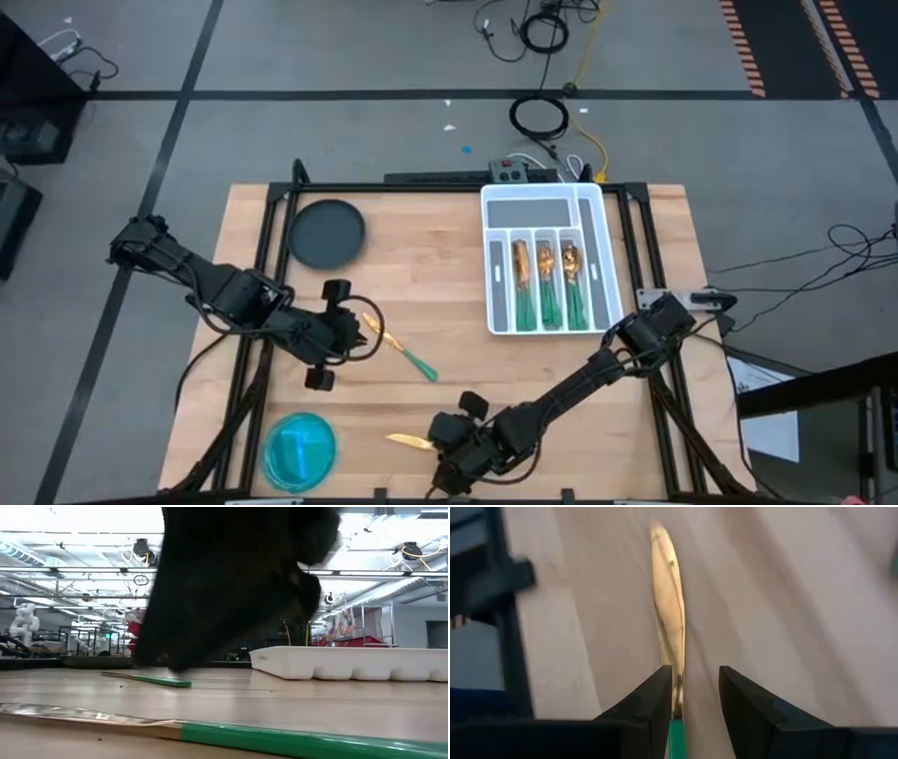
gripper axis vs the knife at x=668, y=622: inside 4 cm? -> yes
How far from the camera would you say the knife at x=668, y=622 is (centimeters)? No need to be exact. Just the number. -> 14
